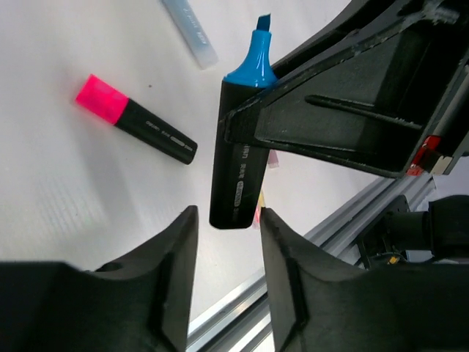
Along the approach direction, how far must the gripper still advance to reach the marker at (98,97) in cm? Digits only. 10.3
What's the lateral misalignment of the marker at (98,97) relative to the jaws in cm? 10.2 left
